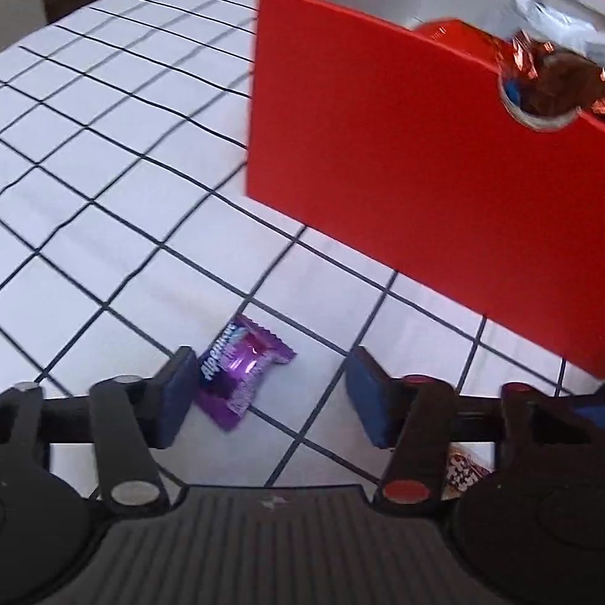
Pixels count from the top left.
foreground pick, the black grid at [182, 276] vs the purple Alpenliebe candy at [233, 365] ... The purple Alpenliebe candy
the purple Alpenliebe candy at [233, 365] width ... 2cm
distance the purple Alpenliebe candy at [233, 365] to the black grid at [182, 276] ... 5cm
